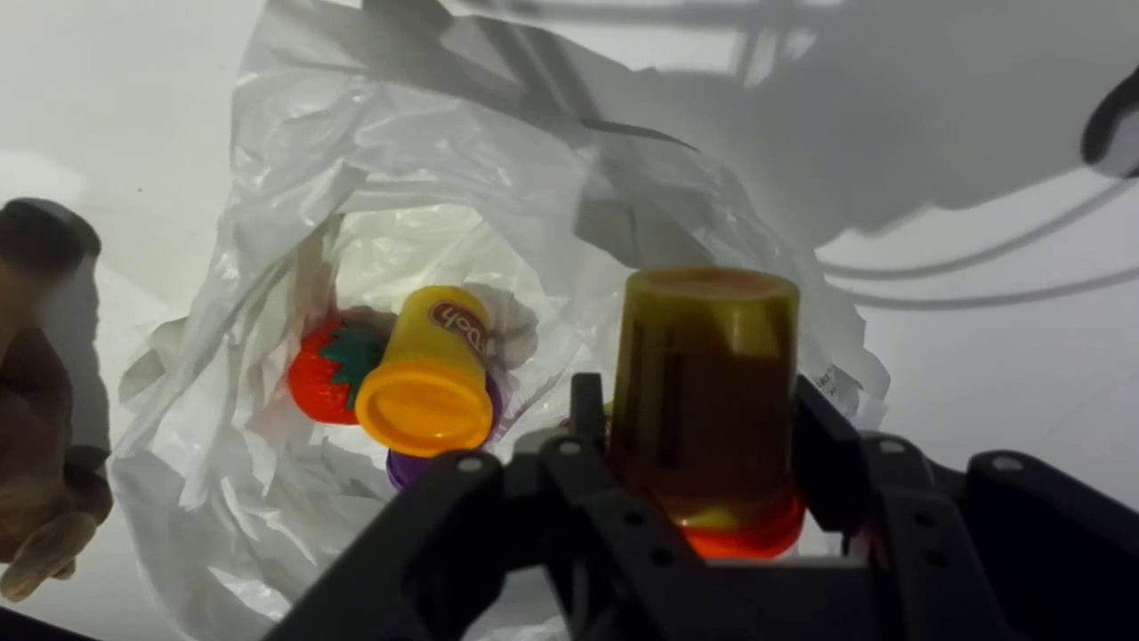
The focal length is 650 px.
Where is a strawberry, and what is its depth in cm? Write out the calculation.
Location: (342, 348)
Endpoints: (314, 420), (349, 323)
Size in the image = √((349 − 314)² + (420 − 323)²) = 103 px
Physical size ≈ 4.4 cm
Depth = focal length × physical size ÷ size in the image = 650 × 4.4 ÷ 103 = 27.8 cm
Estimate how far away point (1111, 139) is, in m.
0.224
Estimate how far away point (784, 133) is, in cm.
22.5
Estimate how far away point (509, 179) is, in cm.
17.4
